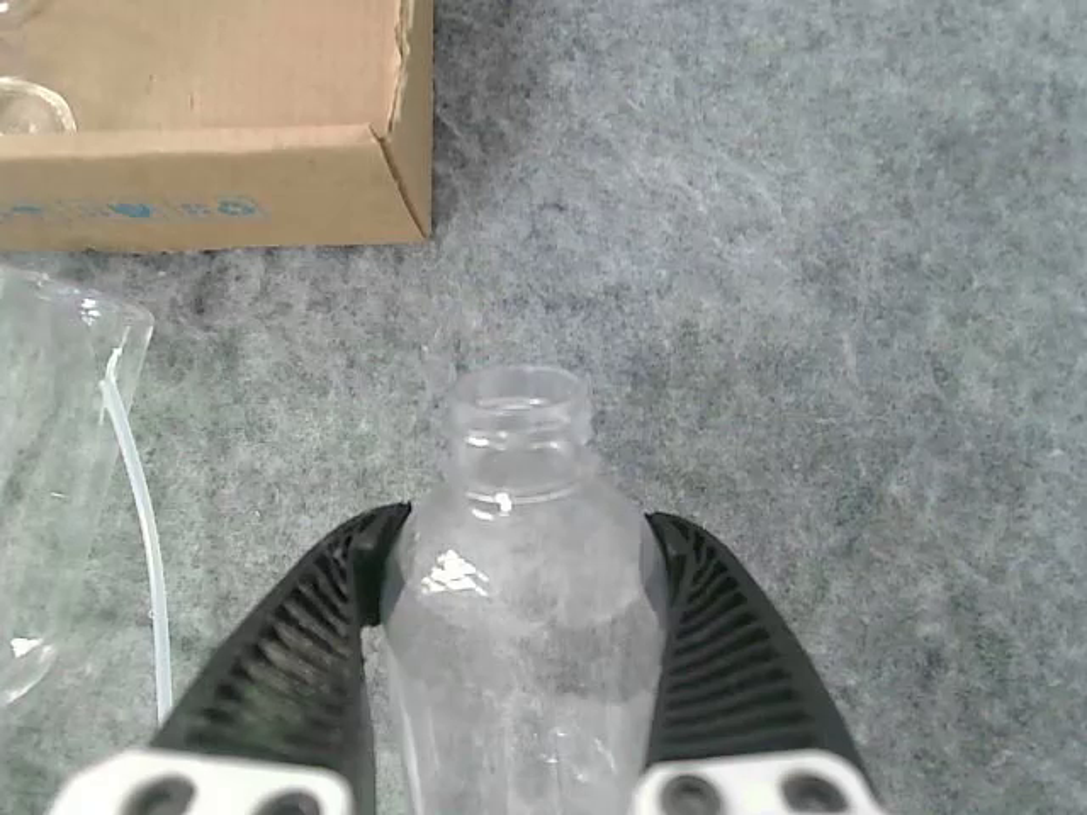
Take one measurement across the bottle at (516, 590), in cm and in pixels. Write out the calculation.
Physical size ≈ 4.5 cm
Edges: (384, 590), (664, 590)
Apparent size = 664 − 384 = 280 px
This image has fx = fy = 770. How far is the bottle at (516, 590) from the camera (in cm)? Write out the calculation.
Depth = focal length × physical size / apparent size = 770 × 4.5 / 280 = 12.4 cm
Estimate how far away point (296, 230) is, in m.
0.179
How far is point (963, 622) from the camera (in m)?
0.175
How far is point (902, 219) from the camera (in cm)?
18.7
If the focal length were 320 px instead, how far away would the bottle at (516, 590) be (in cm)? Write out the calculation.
Depth = focal length × physical size / apparent size = 320 × 4.5 / 280 = 5.1 cm
